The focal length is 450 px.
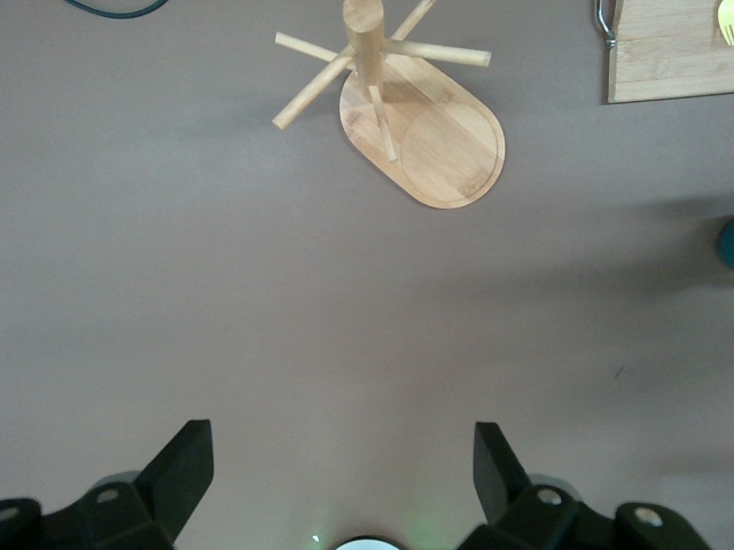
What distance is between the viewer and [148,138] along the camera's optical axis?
0.558 m

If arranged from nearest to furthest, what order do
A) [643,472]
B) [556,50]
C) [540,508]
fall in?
[540,508] → [556,50] → [643,472]

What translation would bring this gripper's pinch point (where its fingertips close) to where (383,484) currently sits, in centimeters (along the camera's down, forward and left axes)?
(24.8, 50.8, -3.0)

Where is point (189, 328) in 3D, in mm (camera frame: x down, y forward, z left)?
(67, 618, 252)

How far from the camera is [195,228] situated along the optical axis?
1.918ft

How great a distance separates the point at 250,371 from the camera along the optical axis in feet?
2.075

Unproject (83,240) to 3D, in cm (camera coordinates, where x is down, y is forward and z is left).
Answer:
(-5.4, 59.1, 38.5)

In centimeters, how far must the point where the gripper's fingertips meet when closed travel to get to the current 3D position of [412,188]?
43.4

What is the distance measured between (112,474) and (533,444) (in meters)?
0.640

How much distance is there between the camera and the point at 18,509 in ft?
0.324

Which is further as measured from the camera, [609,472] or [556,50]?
[609,472]

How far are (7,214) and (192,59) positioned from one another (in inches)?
12.77

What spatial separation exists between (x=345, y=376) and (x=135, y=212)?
1.175 feet

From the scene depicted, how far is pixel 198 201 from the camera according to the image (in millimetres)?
576

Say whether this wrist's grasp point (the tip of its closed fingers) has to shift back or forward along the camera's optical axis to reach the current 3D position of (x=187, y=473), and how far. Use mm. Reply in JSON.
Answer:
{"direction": "back", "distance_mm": 33}

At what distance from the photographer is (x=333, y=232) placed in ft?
1.910

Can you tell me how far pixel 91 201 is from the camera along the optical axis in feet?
1.898

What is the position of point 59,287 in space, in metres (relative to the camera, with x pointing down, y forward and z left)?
(0.010, 0.607, 0.429)

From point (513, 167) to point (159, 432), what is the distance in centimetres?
62.5

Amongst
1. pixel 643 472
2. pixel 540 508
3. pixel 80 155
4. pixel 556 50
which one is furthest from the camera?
pixel 643 472

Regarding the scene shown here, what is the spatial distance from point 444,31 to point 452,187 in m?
0.182

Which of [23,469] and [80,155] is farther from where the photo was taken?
[23,469]

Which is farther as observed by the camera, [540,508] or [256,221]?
[256,221]

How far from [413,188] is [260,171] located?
19.5 cm

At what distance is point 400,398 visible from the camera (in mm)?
637

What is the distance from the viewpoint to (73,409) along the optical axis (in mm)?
652

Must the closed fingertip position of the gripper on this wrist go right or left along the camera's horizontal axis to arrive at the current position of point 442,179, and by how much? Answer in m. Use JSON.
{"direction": "right", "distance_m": 0.099}
